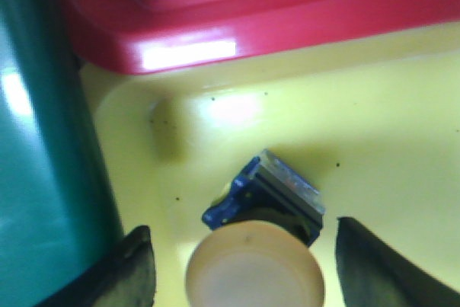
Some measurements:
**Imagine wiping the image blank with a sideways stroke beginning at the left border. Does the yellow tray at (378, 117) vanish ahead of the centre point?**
no

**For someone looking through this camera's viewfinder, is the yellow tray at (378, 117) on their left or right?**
right

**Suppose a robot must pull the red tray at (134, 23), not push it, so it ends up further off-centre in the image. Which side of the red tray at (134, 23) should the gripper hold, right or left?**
left

